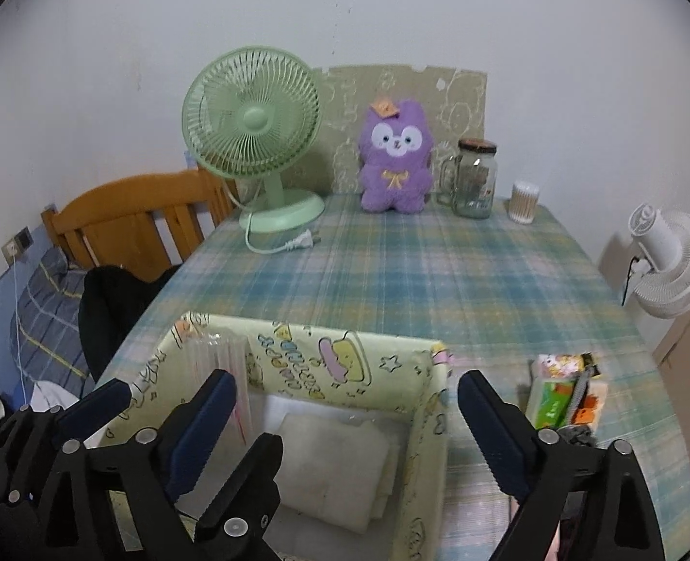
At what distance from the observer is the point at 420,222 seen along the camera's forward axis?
1.692ft

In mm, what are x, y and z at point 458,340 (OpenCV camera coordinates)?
(121, 64, 299)

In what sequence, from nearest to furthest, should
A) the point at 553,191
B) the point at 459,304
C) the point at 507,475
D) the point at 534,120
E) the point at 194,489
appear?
the point at 507,475, the point at 194,489, the point at 459,304, the point at 534,120, the point at 553,191

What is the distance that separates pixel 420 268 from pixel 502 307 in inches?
4.95

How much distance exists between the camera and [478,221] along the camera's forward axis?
1.692 ft

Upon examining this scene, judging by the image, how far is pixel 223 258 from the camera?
18.55 inches

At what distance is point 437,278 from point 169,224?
71.5 cm

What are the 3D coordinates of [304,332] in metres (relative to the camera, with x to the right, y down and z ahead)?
(-0.026, 0.034, 0.193)

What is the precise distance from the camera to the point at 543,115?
1.525 feet

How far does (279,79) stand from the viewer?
359 mm

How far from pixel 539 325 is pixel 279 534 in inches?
13.48

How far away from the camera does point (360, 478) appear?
0.166 meters

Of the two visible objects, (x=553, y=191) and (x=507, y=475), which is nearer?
(x=507, y=475)

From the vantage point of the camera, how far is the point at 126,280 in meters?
0.691

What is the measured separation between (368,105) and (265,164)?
0.259m

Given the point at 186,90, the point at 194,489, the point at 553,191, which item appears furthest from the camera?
the point at 553,191

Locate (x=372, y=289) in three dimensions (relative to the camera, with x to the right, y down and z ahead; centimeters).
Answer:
(3.5, 1.2, 37.8)

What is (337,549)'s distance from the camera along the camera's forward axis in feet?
0.474

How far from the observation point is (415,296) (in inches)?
14.23

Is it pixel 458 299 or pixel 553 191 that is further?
pixel 553 191

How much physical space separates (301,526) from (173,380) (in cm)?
14.5

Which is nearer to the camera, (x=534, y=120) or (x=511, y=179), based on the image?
(x=534, y=120)

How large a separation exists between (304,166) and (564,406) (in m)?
0.632
